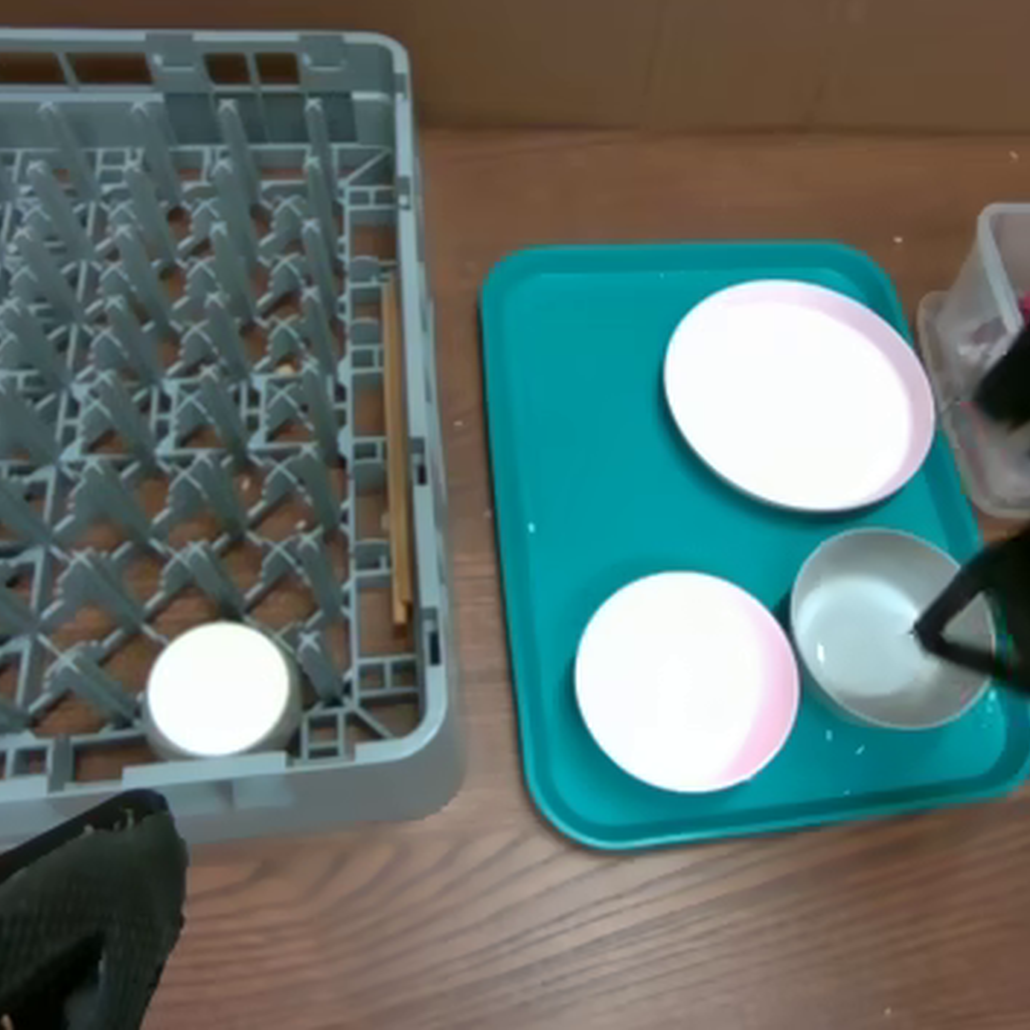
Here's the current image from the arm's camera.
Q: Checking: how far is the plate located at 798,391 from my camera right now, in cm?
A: around 65.3cm
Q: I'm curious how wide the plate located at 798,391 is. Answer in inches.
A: around 7.4in
